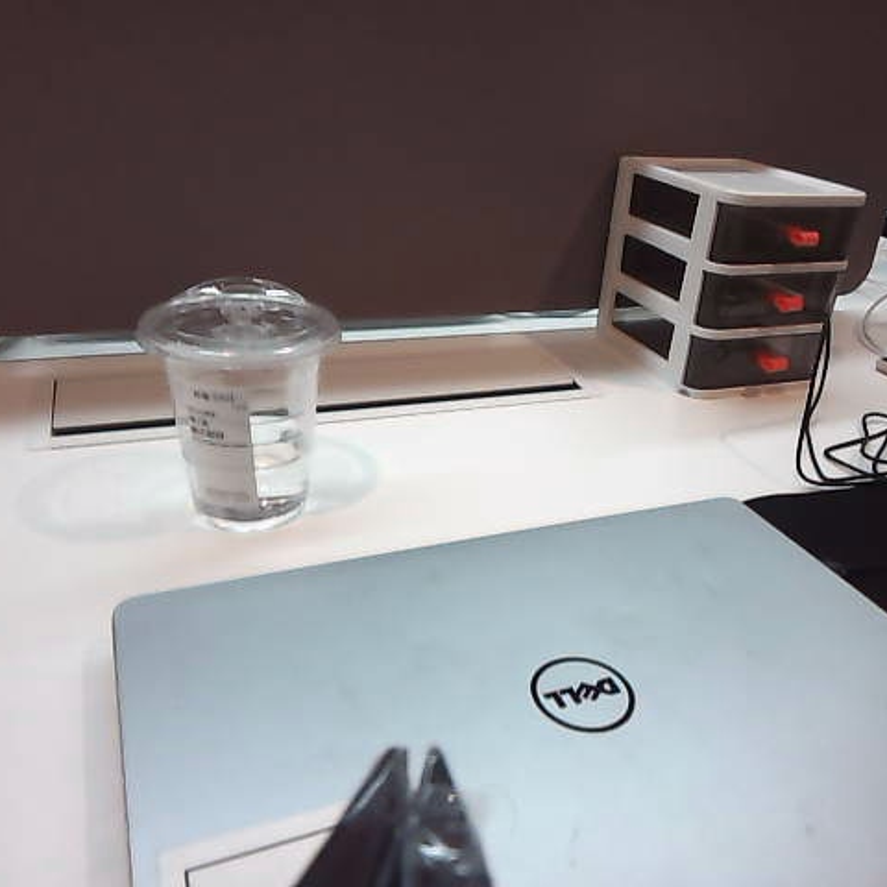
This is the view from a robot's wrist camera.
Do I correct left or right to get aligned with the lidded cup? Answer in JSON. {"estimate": "left"}
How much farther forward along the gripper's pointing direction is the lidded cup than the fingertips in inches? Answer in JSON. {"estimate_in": 11.6}
